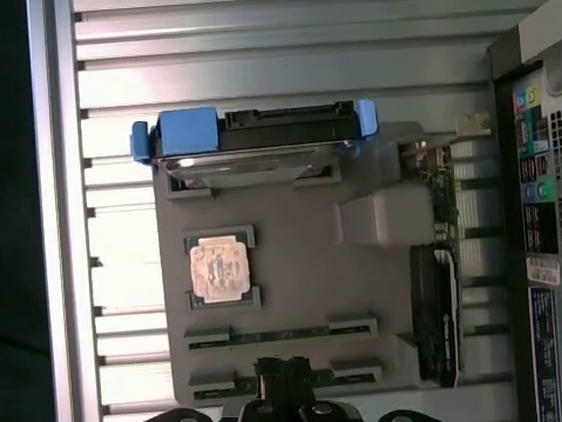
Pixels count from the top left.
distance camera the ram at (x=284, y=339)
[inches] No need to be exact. 14 inches
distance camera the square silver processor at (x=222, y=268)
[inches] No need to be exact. 14 inches
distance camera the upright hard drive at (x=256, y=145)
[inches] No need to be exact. 9 inches
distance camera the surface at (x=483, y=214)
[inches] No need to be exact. 15 inches
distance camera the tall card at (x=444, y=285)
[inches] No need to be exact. 12 inches
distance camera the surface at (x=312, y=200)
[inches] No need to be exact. 14 inches
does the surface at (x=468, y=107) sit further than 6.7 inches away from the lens yes
